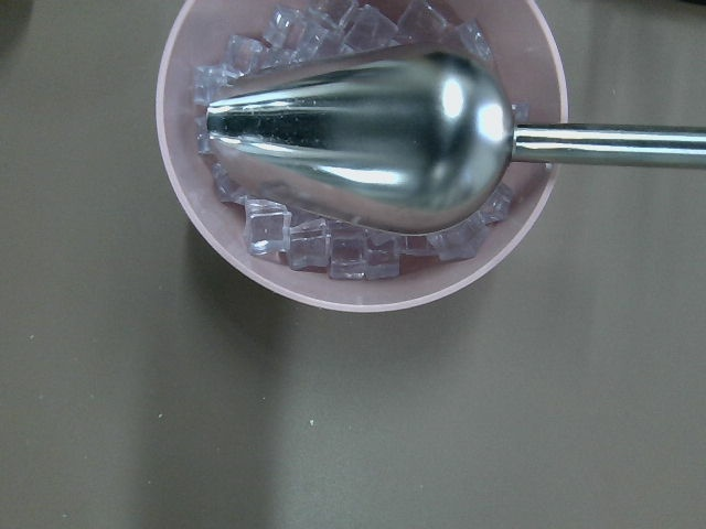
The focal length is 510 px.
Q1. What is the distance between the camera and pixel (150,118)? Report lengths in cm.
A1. 34.0 centimetres

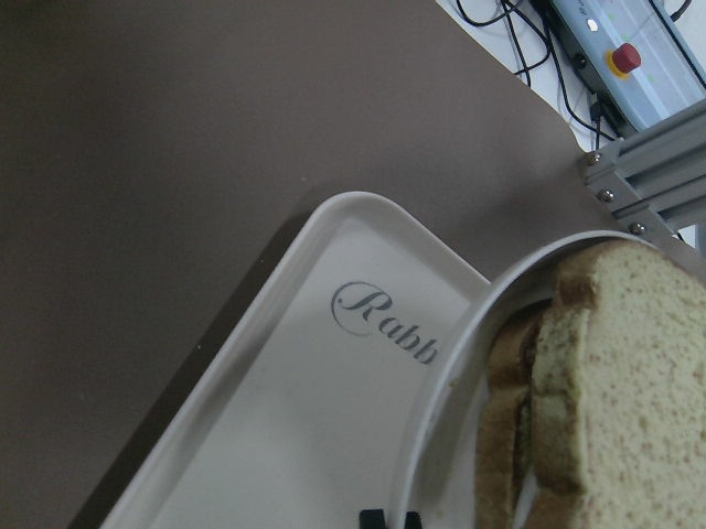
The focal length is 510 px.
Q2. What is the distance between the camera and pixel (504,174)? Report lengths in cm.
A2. 30.5 centimetres

